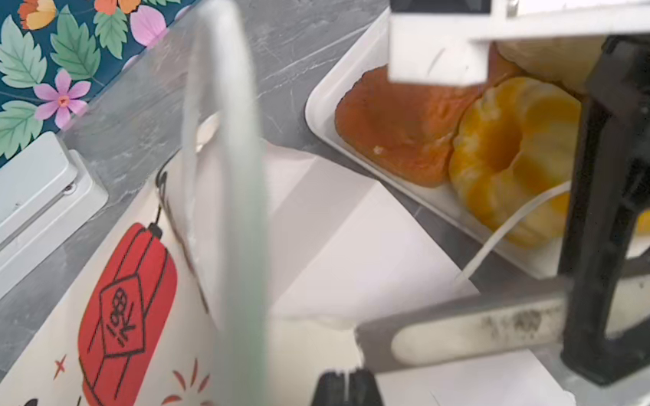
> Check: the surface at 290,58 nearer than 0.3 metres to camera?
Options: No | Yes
No
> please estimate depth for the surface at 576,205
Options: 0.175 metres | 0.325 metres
0.175 metres
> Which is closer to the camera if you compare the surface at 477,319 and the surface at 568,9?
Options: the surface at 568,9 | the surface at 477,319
the surface at 568,9
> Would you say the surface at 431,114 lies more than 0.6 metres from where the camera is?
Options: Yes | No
No
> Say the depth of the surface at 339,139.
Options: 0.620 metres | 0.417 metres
0.417 metres
